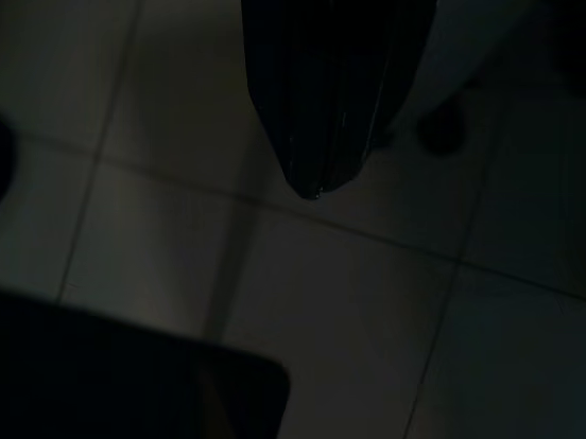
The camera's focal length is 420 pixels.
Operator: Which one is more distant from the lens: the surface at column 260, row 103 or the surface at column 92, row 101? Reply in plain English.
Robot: Looking at the surface at column 260, row 103 and the surface at column 92, row 101, the one further back is the surface at column 92, row 101.
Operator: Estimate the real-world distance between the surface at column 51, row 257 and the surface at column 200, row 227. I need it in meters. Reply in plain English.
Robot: The 3D distance between the surface at column 51, row 257 and the surface at column 200, row 227 comes to 0.235 m.
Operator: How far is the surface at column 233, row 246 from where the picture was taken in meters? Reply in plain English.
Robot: The distance between the camera and the surface at column 233, row 246 comes out to 0.642 m.
